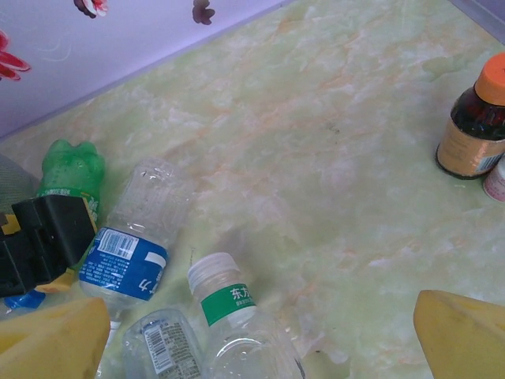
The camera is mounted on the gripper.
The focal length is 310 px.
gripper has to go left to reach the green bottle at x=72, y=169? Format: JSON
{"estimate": true}
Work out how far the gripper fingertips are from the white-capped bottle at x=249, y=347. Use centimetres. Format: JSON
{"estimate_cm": 11.8}
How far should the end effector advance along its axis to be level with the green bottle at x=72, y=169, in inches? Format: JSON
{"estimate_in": 9.1}
